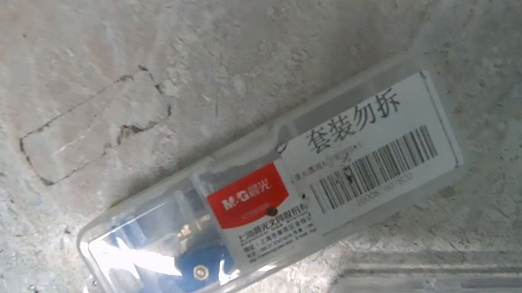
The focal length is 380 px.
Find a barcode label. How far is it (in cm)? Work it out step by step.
Pixel: (412, 148)
Endpoints: (317, 200), (432, 139)
Apparent size = √((432 - 317)² + (200 - 139)²) = 130 px
Physical size ≈ 4.5 cm
Distance from the camera = focal length · physical size / apparent size = 380 · 4.5 / 130 = 13.2 cm
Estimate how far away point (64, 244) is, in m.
0.141
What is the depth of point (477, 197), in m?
0.139
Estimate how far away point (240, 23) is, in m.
0.128
